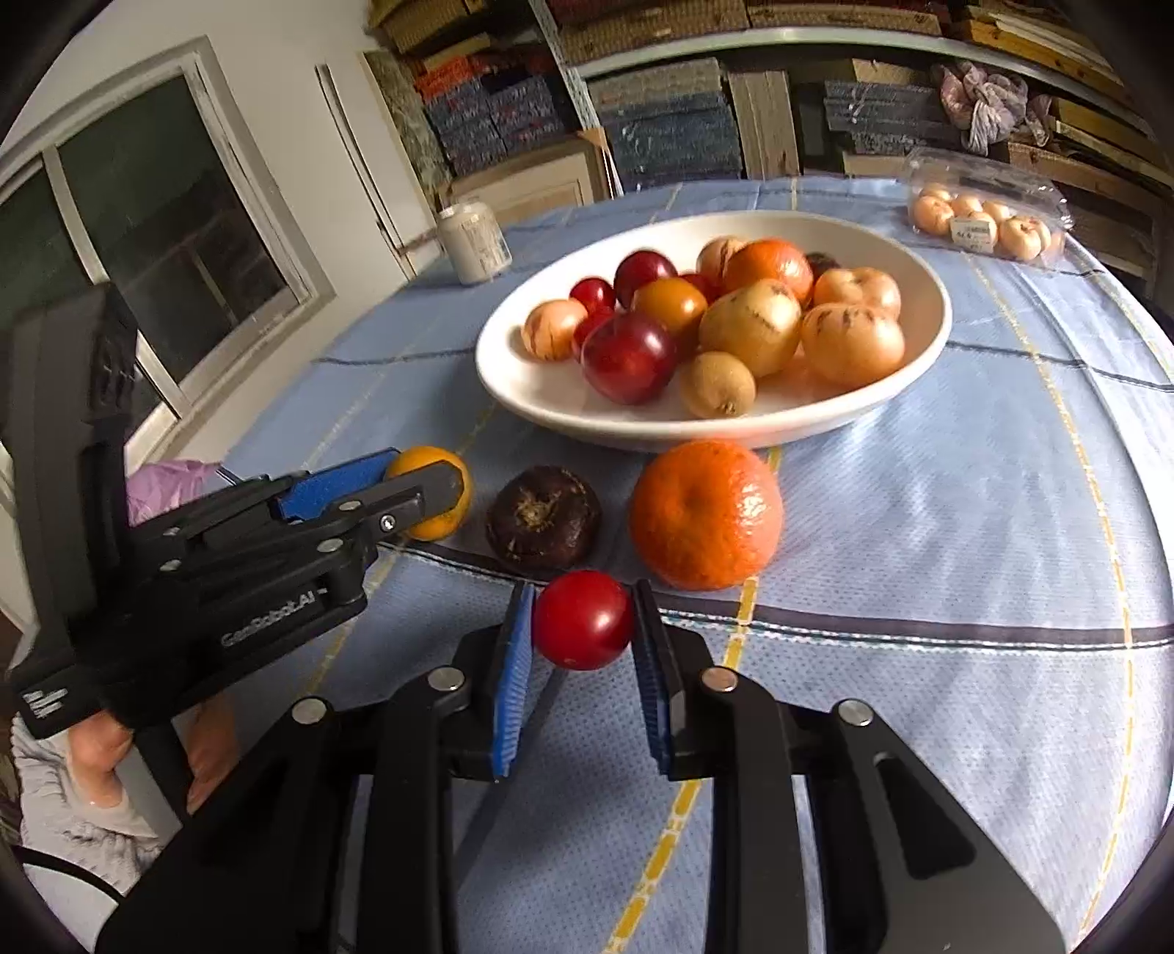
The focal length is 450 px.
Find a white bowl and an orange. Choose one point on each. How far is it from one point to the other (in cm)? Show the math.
White bowl: pixel (772, 419), depth ≈ 12.7 cm
Orange: pixel (706, 505), depth ≈ 11.7 cm
Gap in the image plane ≈ 3.5 cm
Depth gap = 12.7 - 11.7 = 1.0 cm
Straight-line distance = √(gap in the image plane² + depth gap²) = √(3.5² + 1.0²) = 3.6 cm
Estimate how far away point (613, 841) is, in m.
0.094
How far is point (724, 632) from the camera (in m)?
0.127
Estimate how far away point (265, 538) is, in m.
0.100
